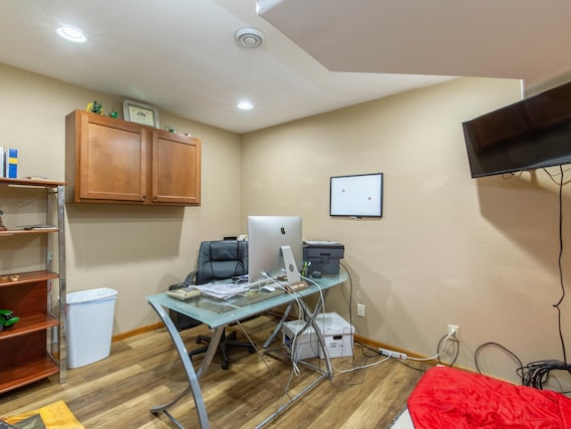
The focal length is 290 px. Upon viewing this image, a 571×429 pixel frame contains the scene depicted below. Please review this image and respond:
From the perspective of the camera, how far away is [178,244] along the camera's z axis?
137 inches

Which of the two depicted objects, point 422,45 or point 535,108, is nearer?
point 422,45

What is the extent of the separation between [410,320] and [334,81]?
2276 millimetres

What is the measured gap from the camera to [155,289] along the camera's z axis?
10.6 ft

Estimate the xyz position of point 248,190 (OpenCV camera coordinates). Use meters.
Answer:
(-0.54, -0.35, 4.12)

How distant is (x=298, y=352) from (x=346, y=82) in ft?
7.98

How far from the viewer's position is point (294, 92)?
2782 mm

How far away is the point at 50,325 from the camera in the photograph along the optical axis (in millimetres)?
2112

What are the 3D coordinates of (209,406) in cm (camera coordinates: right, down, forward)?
(-53, 133, 197)

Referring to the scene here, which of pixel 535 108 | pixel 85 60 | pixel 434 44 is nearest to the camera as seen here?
pixel 434 44

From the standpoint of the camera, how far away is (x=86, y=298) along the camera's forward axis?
96.5 inches

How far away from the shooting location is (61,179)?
252cm

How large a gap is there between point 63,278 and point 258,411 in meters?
1.79

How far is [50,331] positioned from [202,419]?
191cm

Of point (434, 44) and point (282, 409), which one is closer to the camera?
point (434, 44)

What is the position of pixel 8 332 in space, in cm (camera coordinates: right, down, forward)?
(-196, 83, 194)

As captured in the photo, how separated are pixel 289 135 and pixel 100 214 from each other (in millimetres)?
2314

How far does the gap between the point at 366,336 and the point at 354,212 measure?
127cm

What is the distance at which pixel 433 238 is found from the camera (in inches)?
103

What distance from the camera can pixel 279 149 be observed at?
3.75 meters

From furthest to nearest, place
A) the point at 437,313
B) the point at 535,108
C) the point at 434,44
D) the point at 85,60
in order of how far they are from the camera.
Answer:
the point at 437,313 > the point at 85,60 > the point at 535,108 > the point at 434,44

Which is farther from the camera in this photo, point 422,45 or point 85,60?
point 85,60

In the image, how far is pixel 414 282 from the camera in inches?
106
